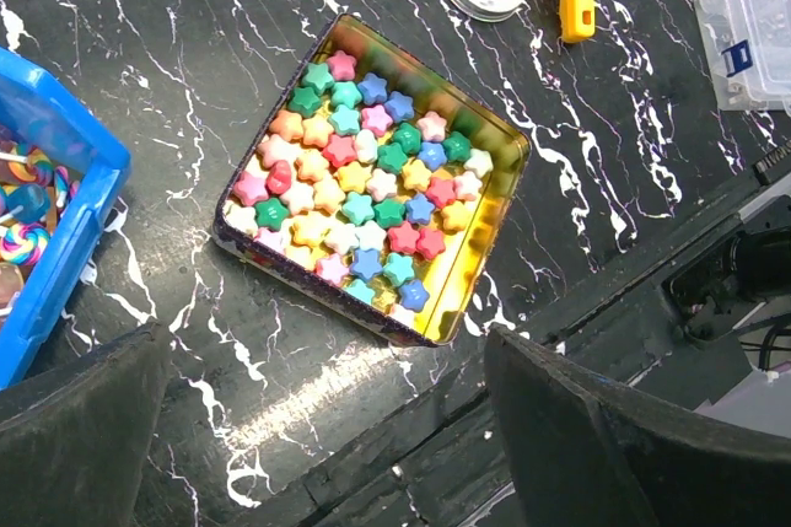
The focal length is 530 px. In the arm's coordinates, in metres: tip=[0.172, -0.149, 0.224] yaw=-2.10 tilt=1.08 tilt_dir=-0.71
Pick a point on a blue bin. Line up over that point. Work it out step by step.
Blue bin: pixel (11, 90)
Spot straight below the gripper: (226, 353)
Gap right in the image: about -0.114 m
Gap up in the image: about 0.115 m
Image right, in the arm's axes = (cos(yaw), sin(yaw)) = (cos(-2.10), sin(-2.10)) = (-0.505, -0.863)
Image up, in the arm's axes = (-sin(yaw), cos(yaw)) = (0.863, -0.505)
Move = gap right * image right + gap up * image up = -0.114 * (-0.505, -0.863) + 0.115 * (0.863, -0.505) = (0.157, 0.040) m
Target = tip + move = (0.172, -0.149) + (0.157, 0.040) = (0.329, -0.109) m
Length of the move = sqrt(0.157^2 + 0.040^2) = 0.162 m
Lined up before the move (within 0.02 m)? 0.162 >= 0.02, so no
